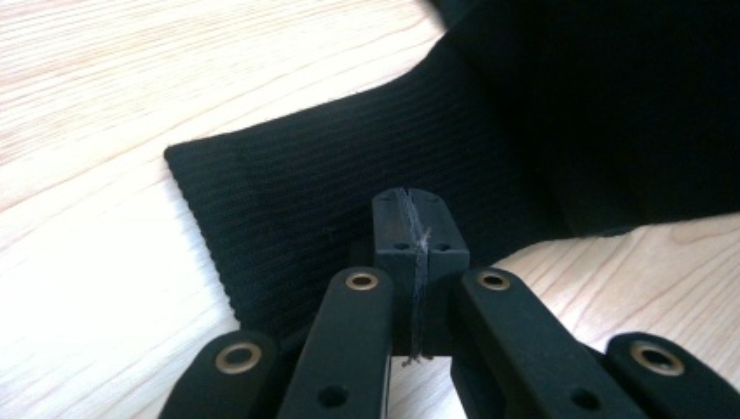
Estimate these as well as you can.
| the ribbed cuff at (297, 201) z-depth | 3.9 in |
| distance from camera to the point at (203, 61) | 5.2 in |
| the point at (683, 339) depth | 4.5 in |
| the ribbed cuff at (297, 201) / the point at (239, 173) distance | 1.0 in |
